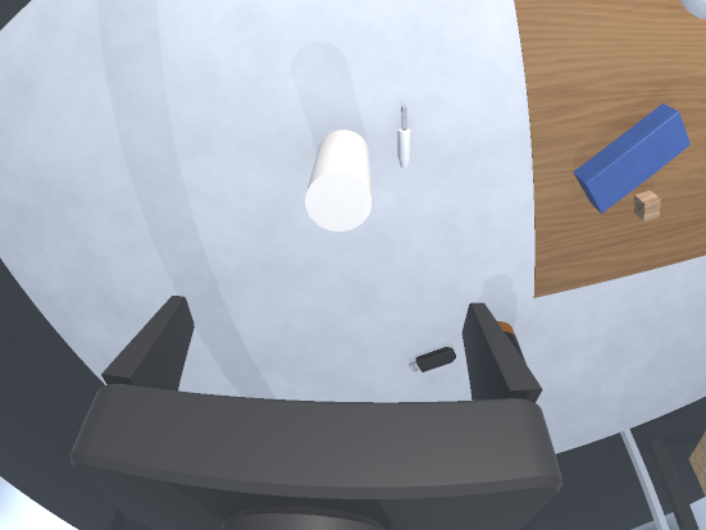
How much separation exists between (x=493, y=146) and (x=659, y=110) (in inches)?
6.08

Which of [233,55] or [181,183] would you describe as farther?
[181,183]

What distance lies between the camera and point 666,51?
0.24 m

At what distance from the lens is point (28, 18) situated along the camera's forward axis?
227mm

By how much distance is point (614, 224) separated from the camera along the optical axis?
0.33m

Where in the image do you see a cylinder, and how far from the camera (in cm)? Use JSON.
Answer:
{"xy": [340, 182], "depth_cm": 23.0}

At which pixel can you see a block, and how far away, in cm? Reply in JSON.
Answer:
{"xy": [633, 158], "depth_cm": 27.1}

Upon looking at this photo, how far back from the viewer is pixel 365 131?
296 mm

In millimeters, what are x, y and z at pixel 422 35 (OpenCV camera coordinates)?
(47, -159, 254)

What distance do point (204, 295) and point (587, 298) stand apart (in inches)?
15.36

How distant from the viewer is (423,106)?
28.4cm

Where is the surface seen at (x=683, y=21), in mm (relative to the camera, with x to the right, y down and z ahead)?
(269, -200, 220)

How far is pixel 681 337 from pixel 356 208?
48.8 centimetres

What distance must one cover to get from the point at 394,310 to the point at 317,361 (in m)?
0.11

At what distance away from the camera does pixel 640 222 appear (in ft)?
1.09

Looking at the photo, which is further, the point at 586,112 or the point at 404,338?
the point at 404,338

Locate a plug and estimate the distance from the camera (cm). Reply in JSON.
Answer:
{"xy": [404, 140], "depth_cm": 29.0}

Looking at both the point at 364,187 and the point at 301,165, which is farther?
the point at 301,165

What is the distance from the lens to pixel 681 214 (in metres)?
0.32

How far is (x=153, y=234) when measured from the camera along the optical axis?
0.35m
